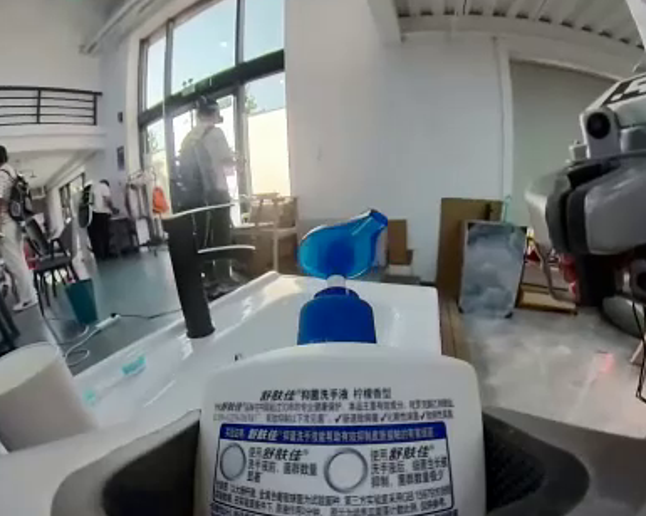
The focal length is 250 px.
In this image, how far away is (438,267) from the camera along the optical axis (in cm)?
256.9

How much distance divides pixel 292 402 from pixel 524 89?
3421 mm

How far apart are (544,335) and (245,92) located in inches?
180.21

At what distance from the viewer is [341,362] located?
2.89 inches

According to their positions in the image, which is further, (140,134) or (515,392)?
(140,134)

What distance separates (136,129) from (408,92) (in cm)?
494.8

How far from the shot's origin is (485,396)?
103.3 centimetres

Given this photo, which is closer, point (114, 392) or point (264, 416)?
point (264, 416)

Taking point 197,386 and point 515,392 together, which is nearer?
point 197,386

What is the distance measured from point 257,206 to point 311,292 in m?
2.45

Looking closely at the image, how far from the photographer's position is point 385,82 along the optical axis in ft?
8.03

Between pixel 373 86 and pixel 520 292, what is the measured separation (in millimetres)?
2591

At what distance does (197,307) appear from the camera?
0.35 m

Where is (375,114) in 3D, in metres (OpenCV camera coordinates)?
(0.546, -1.563, 2.564)

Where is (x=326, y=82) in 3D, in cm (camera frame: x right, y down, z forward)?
(2.7, -203.0, 267.0)

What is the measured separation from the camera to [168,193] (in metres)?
4.20

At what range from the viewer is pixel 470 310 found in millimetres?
2010

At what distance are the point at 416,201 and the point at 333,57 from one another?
1.93 m

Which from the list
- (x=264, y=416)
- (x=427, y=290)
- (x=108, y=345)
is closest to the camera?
(x=264, y=416)

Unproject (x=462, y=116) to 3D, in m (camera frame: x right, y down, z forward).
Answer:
(1.395, -1.487, 2.258)

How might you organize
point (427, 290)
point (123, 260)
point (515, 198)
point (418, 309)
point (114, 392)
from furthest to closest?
point (123, 260) > point (515, 198) > point (427, 290) > point (418, 309) > point (114, 392)

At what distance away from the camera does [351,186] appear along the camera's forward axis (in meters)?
2.81

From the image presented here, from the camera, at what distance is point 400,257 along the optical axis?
8.939 feet
